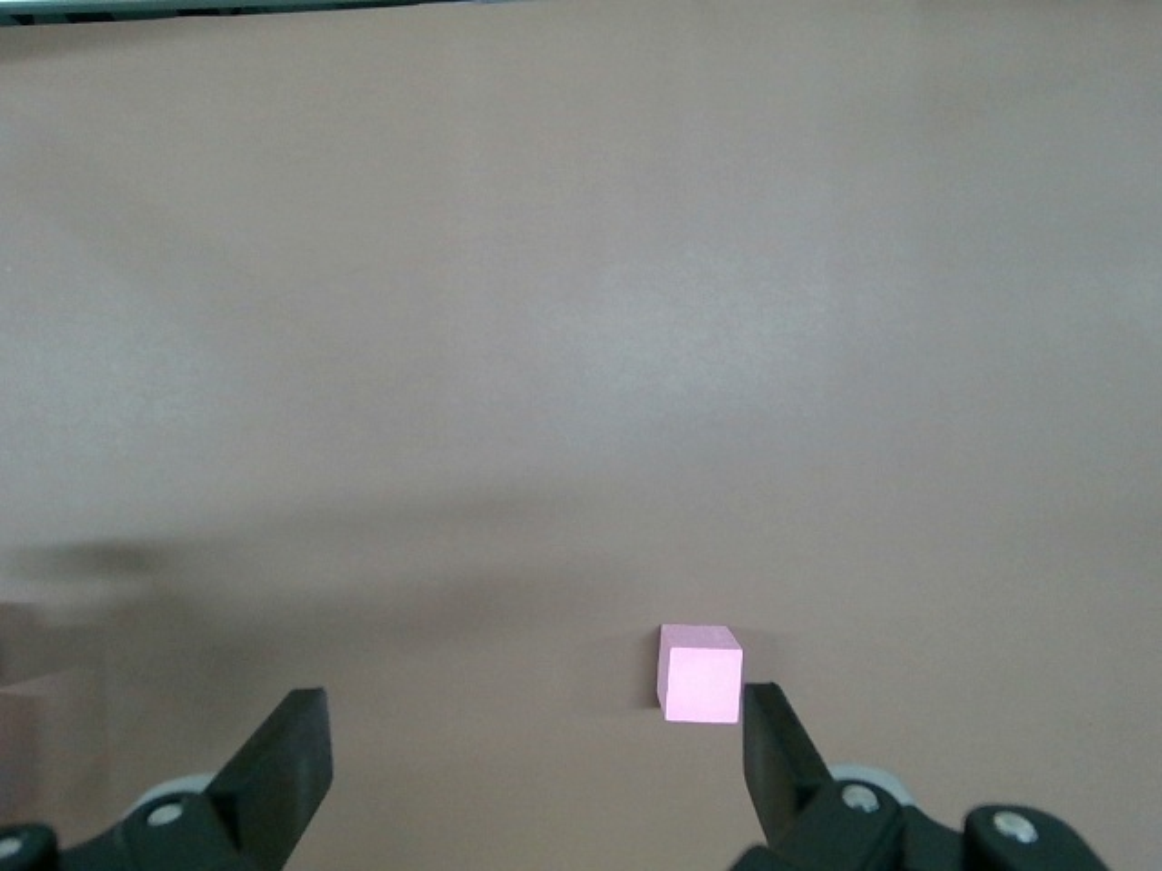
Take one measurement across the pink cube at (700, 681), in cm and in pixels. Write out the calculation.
Real span: about 8.0 cm
Edge pixels: (700, 625), (700, 723)
Span in the image = 723 - 625 = 98 px
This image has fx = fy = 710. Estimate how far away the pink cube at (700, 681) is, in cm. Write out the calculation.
Distance from the camera = focal length * real span / span in the image = 710 * 8.0 / 98 = 58.0 cm
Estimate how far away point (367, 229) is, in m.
0.602
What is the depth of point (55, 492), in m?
0.608
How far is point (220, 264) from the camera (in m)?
0.601
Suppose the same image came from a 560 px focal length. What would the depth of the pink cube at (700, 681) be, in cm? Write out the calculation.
Distance from the camera = focal length * real span / span in the image = 560 * 8.0 / 98 = 45.7 cm
